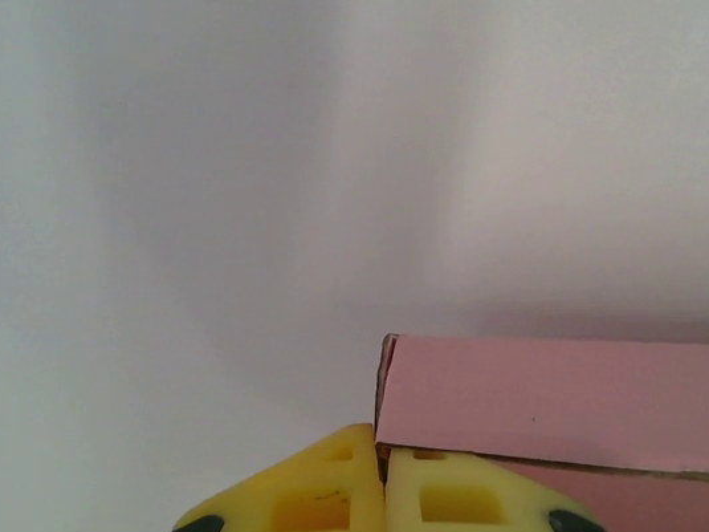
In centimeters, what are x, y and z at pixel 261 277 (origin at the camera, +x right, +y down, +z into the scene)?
(-3.2, 0.4, 18.0)

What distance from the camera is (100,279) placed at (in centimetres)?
22.0

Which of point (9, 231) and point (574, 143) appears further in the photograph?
point (9, 231)

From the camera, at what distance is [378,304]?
162 mm

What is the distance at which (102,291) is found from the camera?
0.223 metres

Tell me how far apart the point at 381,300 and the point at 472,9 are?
0.084 meters

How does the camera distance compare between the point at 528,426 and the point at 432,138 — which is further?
the point at 432,138

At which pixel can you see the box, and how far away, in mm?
[585, 405], 83 mm

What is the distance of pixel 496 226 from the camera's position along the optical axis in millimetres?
136

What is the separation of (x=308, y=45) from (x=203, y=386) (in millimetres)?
142

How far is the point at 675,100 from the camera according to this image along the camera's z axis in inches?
4.25

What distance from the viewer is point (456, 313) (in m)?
0.151

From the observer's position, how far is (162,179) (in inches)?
7.22

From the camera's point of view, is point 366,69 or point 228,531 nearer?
point 228,531

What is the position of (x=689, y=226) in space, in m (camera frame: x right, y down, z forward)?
(0.076, -0.009, 0.115)

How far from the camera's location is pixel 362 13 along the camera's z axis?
0.430 ft

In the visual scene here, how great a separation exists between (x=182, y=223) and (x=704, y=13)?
6.32 inches

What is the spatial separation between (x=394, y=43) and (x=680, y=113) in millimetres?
68
